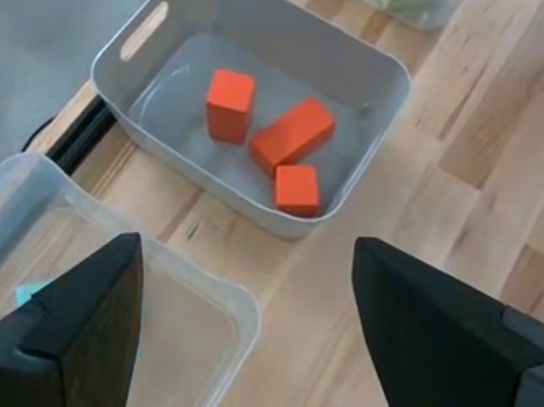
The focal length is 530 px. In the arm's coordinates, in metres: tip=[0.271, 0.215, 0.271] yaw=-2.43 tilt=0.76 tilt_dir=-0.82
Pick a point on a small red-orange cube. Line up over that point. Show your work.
Small red-orange cube: pixel (232, 87)
Going straight down, the gripper lands at: (248, 361)
Offset right in the picture ≈ -0.008 m
Offset up in the picture ≈ 0.179 m
Picture right, in the arm's axes = (cos(yaw), sin(yaw)) = (cos(-2.43), sin(-2.43)) = (-0.757, -0.653)
Picture up, in the arm's axes = (-sin(yaw), cos(yaw)) = (0.653, -0.757)
Move = offset right * picture right + offset up * picture up = -0.008 * (-0.757, -0.653) + 0.179 * (0.653, -0.757) = (0.123, -0.130) m
Goal = tip + move = (0.271, 0.215) + (0.123, -0.130) = (0.394, 0.085) m
Length of the move = sqrt(0.123^2 + (-0.130)^2) = 0.179 m
Lined up before moving (within 0.02 m)? 0.179 >= 0.02, so no
